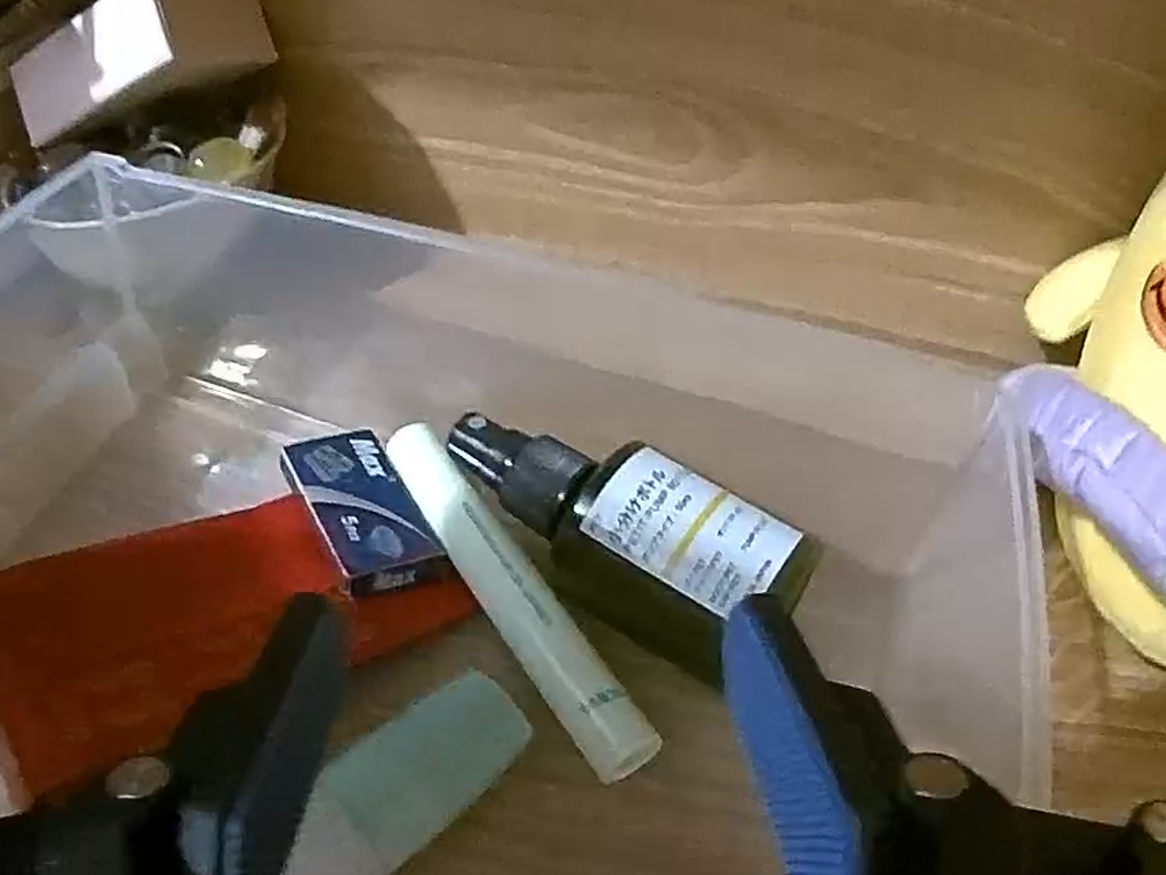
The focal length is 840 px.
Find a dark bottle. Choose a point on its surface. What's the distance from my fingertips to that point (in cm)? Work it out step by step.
Where the fingertips would meet: at (534, 640), depth ≈ 12.9 cm
Dark bottle: at (653, 545), depth ≈ 17.4 cm
Ahead = object depth - fingertip depth = 17.4 - 12.9 = 4.5 cm
Right of the fingertips ≈ 2.5 cm
Down from the fingertips ≈ -0.8 cm
Total distance = √(ahead² + right² + down²) = √(4.5² + 2.5² + (-0.8)²) = 5.2 cm
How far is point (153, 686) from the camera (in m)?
0.156
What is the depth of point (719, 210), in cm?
29.3
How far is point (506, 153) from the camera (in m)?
0.303
